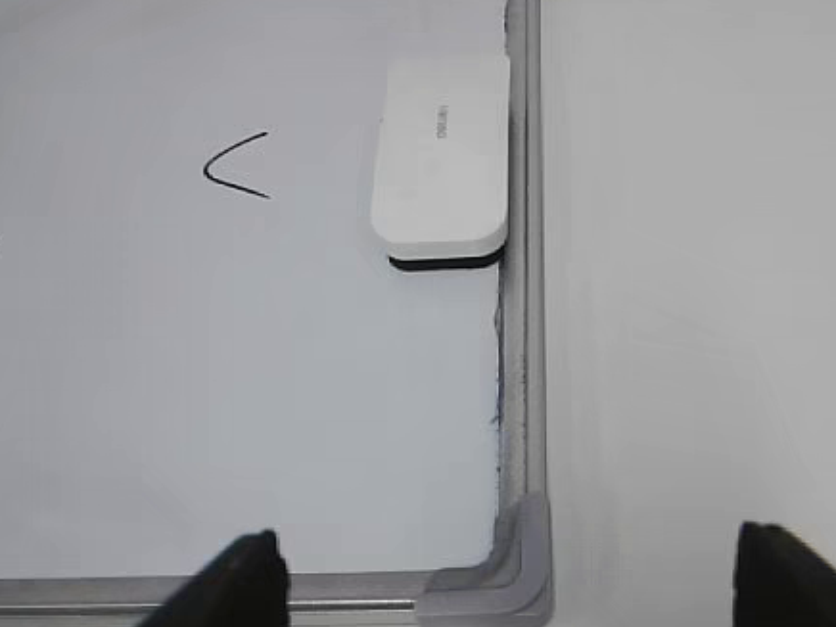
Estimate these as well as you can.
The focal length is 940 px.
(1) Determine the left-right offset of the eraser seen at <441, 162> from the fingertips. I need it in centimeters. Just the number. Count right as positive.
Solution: -2.2
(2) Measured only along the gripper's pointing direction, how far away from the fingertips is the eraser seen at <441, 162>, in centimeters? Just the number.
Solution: 32.8
